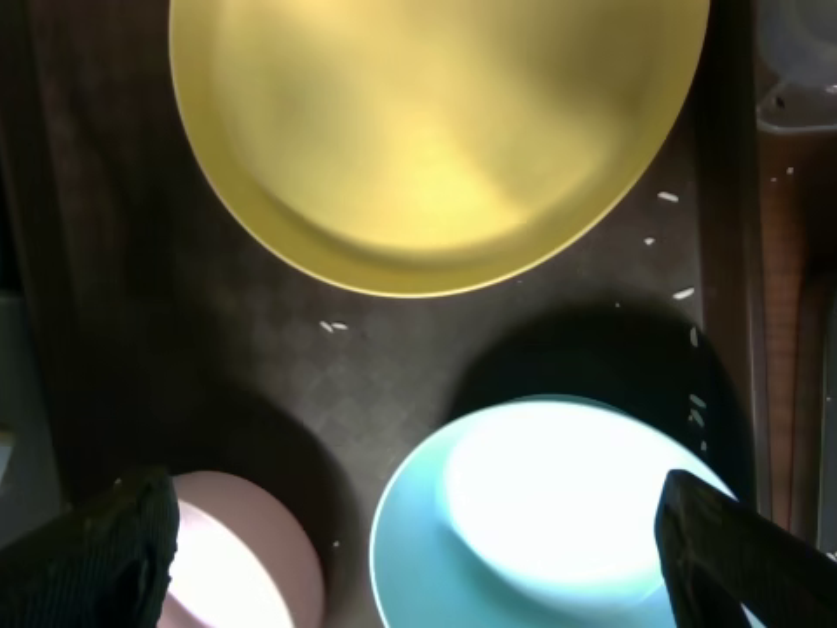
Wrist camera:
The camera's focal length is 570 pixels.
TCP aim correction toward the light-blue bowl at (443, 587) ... 12 mm right; 111 mm down
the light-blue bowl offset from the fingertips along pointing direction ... 78 mm
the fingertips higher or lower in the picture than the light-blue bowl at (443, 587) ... higher
